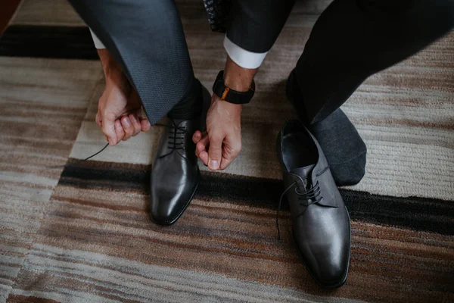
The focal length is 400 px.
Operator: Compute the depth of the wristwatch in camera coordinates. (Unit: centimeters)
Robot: Roughly 68.9 cm
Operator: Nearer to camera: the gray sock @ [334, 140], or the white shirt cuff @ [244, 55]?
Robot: The white shirt cuff
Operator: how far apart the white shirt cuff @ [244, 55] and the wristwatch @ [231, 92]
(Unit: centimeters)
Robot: Roughly 7.1 cm
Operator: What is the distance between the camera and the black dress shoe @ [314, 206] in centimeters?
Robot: Roughly 68.9 cm
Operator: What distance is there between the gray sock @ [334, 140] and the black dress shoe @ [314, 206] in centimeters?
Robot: Roughly 14.5 cm
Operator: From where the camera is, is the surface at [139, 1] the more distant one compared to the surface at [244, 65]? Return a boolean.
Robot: False
